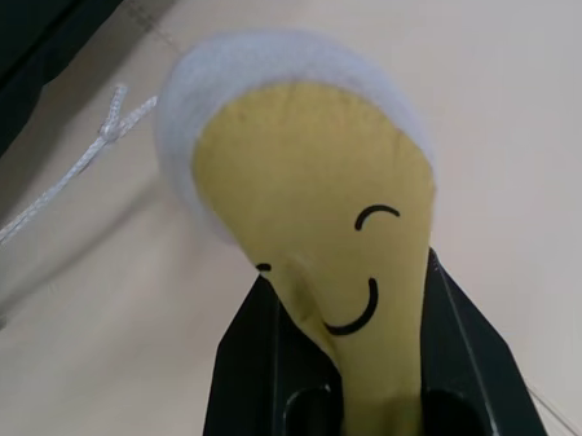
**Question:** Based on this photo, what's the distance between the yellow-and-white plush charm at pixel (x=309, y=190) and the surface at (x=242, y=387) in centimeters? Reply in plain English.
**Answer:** Measured in 3D, the distance from the yellow-and-white plush charm at pixel (x=309, y=190) to the surface at (x=242, y=387) is 2.8 centimeters.

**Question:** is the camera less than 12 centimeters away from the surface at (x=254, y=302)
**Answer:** Yes.

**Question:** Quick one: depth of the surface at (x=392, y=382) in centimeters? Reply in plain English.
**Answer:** Judging by eye, the surface at (x=392, y=382) is 6.1 centimeters from the camera.

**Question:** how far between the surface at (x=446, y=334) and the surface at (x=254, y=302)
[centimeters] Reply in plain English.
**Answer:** The 3D distance between the surface at (x=446, y=334) and the surface at (x=254, y=302) comes to 2.8 centimeters.

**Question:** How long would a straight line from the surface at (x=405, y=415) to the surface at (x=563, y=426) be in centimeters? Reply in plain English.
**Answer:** The distance separating the surface at (x=405, y=415) and the surface at (x=563, y=426) is roughly 11.6 centimeters.

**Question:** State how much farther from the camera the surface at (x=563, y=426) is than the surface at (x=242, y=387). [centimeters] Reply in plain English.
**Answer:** The additional distance from the camera to the surface at (x=563, y=426), beyond the surface at (x=242, y=387), is 8.5 centimeters.

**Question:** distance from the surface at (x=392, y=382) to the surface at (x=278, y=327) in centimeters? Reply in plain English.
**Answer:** The 3D distance between the surface at (x=392, y=382) and the surface at (x=278, y=327) comes to 1.7 centimeters.

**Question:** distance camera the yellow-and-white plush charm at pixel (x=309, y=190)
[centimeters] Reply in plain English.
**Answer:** Seen from the camera, the yellow-and-white plush charm at pixel (x=309, y=190) lies at a depth of 5.6 centimeters.

